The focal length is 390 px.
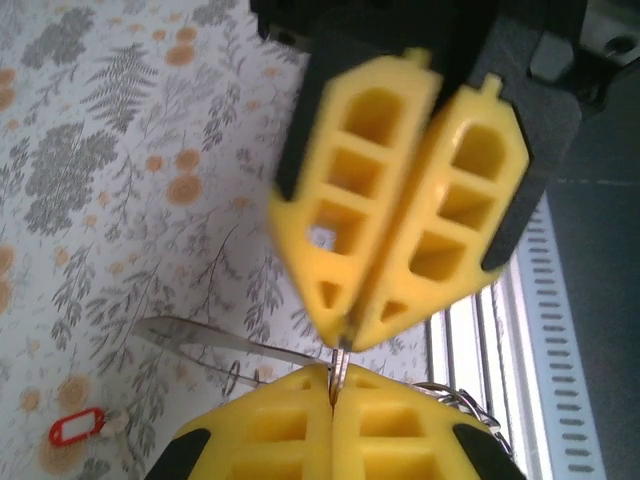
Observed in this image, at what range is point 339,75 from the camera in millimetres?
75

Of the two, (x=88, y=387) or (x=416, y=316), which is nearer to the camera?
(x=416, y=316)

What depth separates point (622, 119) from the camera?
44.3 centimetres

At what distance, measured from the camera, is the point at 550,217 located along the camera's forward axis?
1.299ft

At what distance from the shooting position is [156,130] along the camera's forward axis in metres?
0.469

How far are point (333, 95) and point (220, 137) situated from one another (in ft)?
1.359

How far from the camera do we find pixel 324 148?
7.7 cm

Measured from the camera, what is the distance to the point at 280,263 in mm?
388

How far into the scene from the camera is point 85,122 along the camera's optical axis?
0.481 meters

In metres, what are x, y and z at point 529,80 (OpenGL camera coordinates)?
(0.042, 0.032, -0.078)

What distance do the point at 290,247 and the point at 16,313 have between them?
42.6cm

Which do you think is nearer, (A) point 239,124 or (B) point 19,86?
(A) point 239,124

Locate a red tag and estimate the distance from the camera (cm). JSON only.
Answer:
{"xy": [77, 431], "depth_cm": 33.0}

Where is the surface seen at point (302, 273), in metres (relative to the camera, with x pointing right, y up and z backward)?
(-0.004, -0.007, -0.082)

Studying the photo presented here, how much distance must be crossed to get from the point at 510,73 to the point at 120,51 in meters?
0.599

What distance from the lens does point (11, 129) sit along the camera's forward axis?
48.2cm
